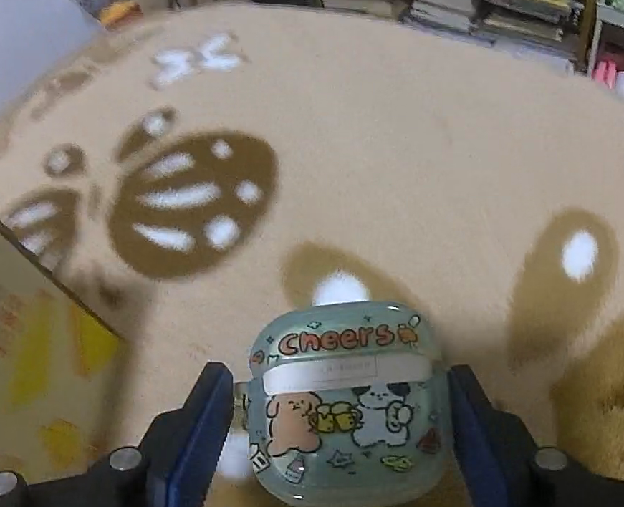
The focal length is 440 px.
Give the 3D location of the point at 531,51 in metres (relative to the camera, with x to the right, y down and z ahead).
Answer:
(0.500, -0.471, 0.853)

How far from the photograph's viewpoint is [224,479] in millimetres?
168

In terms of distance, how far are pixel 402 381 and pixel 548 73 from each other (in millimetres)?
305

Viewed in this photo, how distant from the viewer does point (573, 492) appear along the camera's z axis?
0.193ft

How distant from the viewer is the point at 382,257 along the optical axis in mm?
215

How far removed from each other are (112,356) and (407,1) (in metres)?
1.044

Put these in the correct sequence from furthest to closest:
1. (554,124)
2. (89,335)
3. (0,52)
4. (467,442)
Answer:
(0,52), (554,124), (89,335), (467,442)

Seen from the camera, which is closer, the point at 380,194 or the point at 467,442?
the point at 467,442

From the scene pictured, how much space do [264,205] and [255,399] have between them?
153 mm

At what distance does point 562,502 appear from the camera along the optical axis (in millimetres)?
57

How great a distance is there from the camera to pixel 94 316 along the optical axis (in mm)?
194

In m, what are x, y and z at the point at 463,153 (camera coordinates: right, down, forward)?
(0.089, -0.060, 0.248)

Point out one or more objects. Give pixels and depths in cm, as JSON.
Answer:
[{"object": "pale green earbud case", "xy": [343, 414], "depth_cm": 10.0}, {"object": "beige carpet", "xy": [483, 178], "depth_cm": 23.4}]

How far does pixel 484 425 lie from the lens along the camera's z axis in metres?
0.082

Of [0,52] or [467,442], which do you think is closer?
[467,442]

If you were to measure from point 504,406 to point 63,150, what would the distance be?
36.6cm

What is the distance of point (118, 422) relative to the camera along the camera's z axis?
0.189 m

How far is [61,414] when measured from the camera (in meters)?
0.162
